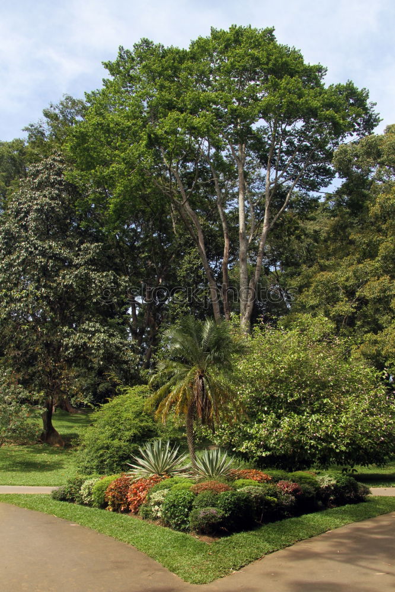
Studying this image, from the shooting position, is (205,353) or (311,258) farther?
(311,258)

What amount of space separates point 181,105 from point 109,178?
5.74m

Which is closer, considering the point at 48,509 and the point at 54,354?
the point at 48,509

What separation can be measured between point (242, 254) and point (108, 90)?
1289 centimetres

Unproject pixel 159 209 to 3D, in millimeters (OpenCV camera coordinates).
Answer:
(-2533, -5805, 31828)

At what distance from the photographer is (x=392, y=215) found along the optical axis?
26062mm

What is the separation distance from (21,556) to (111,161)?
24072 millimetres

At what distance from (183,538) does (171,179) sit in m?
24.2

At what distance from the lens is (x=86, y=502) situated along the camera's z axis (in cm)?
1293

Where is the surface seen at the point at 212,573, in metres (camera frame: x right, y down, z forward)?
(0.24, 4.45, 7.57)

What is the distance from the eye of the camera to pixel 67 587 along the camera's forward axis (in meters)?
6.85

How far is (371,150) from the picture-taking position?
2694 centimetres

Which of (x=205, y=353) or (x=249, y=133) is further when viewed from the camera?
(x=249, y=133)

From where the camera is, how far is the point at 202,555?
8.36 metres

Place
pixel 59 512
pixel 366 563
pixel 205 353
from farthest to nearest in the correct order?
1. pixel 205 353
2. pixel 59 512
3. pixel 366 563

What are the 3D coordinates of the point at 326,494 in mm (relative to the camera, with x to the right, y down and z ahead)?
(3512, 5402, 12883)

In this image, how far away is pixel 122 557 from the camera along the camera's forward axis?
8227 mm

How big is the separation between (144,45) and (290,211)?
14.2 metres

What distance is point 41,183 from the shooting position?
91.1 feet

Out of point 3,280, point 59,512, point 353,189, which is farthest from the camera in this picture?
point 353,189

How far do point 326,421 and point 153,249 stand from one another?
21.1m

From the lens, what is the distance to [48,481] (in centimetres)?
1747

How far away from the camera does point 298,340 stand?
17047 mm
